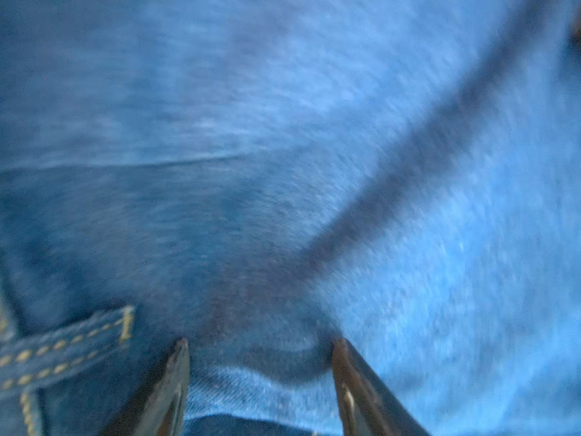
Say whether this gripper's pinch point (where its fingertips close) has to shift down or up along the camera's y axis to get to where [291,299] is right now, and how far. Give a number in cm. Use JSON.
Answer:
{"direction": "up", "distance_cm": 2.1}

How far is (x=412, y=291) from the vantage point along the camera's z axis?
102 millimetres

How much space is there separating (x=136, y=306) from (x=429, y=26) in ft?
0.427

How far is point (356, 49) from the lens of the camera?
77mm

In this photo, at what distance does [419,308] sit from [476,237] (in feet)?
0.110

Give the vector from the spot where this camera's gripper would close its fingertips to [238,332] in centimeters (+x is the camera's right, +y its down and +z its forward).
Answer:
(-0.8, -1.0, -0.5)

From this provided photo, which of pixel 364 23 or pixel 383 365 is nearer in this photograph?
pixel 364 23

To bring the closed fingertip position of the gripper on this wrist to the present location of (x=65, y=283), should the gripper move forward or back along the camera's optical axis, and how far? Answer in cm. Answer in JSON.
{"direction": "back", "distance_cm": 2.2}

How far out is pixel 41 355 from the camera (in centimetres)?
7.1

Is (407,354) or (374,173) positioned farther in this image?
(407,354)

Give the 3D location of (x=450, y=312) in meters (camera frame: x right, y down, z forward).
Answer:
(0.065, 0.036, 0.110)

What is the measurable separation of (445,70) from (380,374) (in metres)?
0.110

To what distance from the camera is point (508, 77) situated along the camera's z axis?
0.307ft

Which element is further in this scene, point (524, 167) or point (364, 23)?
point (524, 167)

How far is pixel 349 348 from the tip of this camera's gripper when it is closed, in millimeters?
33

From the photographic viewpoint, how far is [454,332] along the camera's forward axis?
4.43 inches

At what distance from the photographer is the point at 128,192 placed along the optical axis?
7.1 cm

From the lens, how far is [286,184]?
0.082m

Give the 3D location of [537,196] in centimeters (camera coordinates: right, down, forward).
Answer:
(9.5, -0.8, 10.7)

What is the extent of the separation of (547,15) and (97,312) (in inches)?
7.10

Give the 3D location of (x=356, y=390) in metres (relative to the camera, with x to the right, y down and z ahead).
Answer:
(0.020, 0.049, 0.078)

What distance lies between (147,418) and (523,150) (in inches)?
5.72

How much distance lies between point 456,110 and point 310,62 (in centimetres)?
5.4

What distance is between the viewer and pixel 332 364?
0.332ft

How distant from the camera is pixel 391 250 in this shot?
96 millimetres
